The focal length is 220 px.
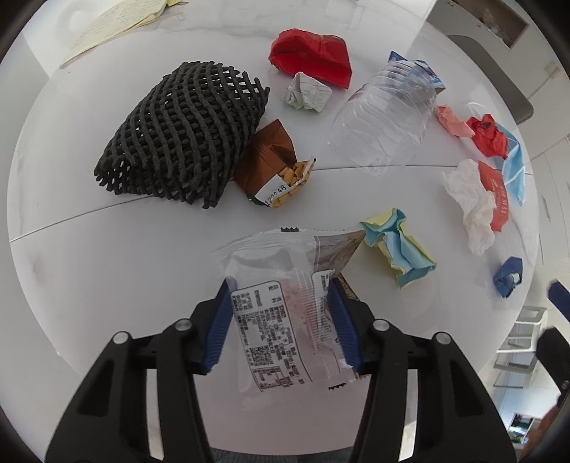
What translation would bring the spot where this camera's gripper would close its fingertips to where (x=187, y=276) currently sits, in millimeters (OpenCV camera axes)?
(-62, -5, 4)

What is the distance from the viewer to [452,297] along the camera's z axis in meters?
0.146

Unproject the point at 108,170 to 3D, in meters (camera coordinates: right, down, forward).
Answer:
(-0.122, -0.044, 0.116)

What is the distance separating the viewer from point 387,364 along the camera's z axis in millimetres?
55

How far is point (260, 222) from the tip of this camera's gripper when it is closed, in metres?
0.047

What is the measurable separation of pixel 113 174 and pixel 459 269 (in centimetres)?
29.8

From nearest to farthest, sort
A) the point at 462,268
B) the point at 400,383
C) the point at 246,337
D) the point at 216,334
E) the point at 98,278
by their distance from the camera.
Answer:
the point at 400,383
the point at 216,334
the point at 246,337
the point at 98,278
the point at 462,268

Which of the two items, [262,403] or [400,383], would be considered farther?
[262,403]

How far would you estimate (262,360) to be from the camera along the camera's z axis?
102mm

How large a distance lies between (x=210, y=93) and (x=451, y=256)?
0.240m

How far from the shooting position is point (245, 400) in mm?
117

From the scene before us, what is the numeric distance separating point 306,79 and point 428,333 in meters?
0.233

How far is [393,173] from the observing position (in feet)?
0.546

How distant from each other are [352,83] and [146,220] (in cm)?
23.8

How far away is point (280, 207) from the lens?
0.151 metres

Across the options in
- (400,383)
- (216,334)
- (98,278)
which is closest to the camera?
(400,383)

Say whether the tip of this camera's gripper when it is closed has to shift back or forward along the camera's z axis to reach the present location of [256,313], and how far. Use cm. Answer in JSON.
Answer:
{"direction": "back", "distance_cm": 2.4}

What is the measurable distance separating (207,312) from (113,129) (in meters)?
0.207

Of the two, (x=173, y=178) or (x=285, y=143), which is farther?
(x=285, y=143)

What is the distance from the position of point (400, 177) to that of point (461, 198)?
2.50 inches

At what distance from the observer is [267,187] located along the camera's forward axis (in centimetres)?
13.2

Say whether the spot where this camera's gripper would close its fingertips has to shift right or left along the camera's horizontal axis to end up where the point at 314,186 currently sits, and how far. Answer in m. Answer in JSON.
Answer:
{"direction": "right", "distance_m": 0.024}

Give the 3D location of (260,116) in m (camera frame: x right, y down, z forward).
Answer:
(-0.016, -0.089, 0.153)

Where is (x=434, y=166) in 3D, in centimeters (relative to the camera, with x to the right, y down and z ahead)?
(15.6, -6.7, 17.7)

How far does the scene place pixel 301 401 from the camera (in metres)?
0.121

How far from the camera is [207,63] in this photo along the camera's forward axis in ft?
0.453

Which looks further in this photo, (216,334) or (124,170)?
(124,170)
